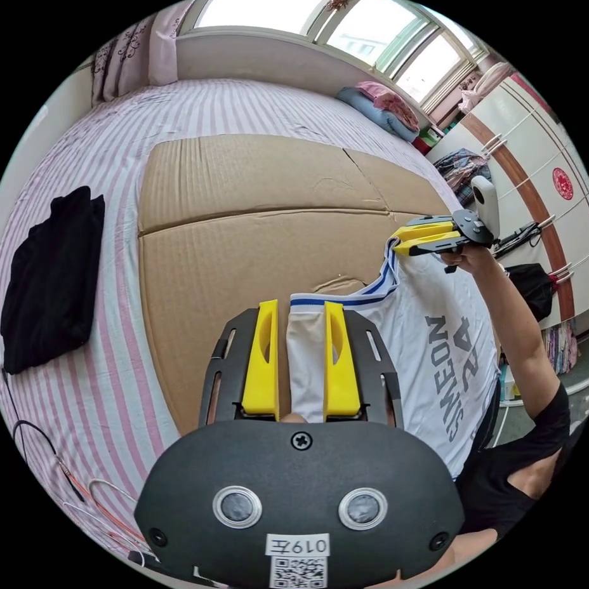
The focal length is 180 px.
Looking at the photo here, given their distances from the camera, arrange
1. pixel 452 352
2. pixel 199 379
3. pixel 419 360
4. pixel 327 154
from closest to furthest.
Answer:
pixel 199 379, pixel 419 360, pixel 452 352, pixel 327 154

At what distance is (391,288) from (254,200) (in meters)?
0.375

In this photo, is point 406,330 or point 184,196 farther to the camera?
point 406,330

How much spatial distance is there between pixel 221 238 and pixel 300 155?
0.432 metres

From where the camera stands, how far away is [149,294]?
0.808 feet

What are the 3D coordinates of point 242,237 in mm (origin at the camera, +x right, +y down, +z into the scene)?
(-103, -114, 335)

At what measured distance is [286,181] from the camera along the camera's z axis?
429mm

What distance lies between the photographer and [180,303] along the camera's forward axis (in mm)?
259

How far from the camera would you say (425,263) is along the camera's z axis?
53.5 centimetres

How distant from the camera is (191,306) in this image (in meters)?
0.264

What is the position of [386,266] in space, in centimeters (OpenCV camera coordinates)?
(24.6, -7.5, 43.8)

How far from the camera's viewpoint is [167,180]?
1.041ft

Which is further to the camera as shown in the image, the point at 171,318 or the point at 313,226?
the point at 313,226

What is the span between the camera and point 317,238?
1.303 feet

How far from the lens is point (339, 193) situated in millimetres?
489

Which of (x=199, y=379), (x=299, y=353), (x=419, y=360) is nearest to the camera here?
(x=199, y=379)

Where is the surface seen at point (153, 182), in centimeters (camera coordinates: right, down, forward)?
(-34.3, -27.8, 30.5)

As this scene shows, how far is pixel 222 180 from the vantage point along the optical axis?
36.5 cm

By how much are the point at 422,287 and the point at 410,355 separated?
0.232m

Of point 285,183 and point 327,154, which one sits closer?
point 285,183

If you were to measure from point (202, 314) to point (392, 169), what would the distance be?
1109mm

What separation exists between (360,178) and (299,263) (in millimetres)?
497

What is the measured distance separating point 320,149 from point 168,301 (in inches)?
28.31
